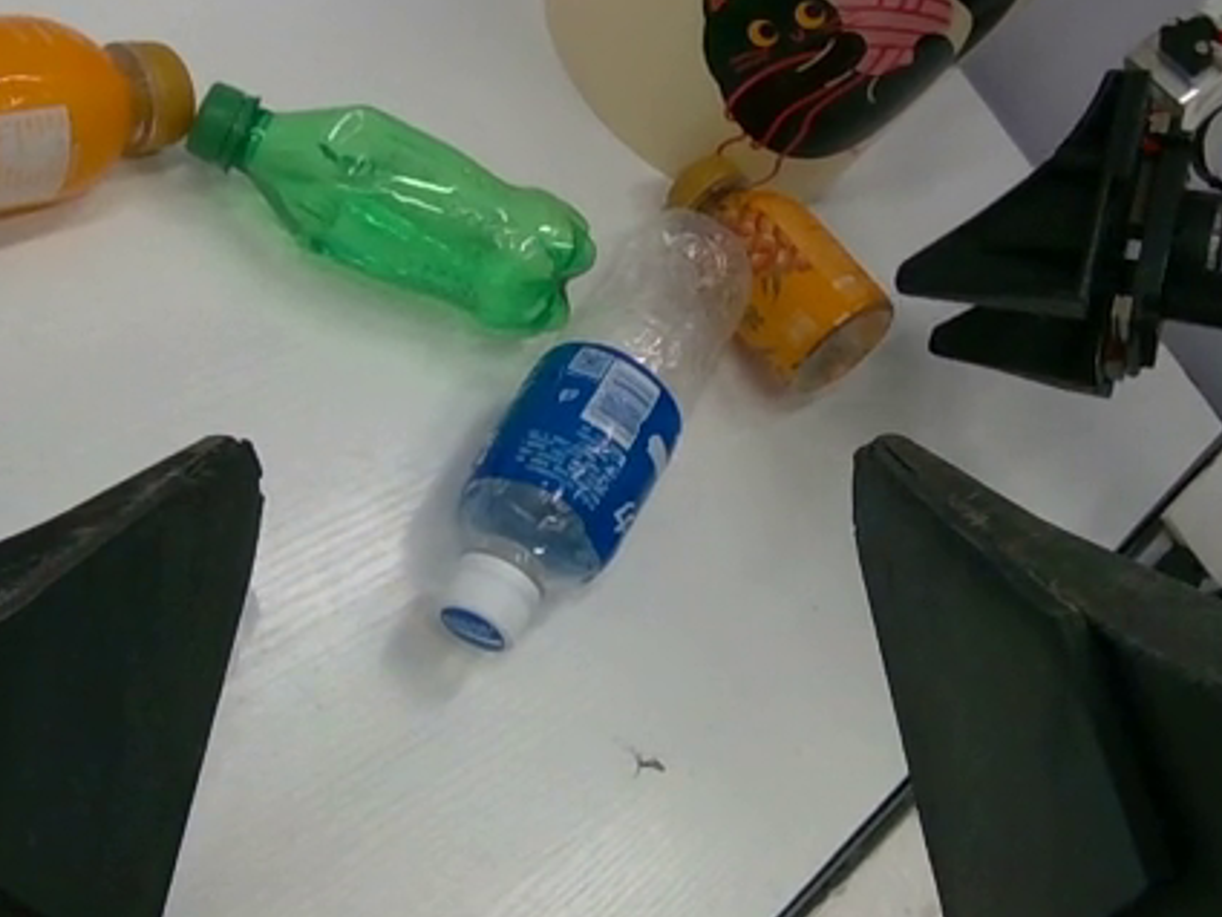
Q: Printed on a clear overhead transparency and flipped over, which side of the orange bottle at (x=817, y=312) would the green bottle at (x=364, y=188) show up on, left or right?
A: right
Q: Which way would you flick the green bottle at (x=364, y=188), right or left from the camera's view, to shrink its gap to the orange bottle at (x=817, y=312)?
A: right
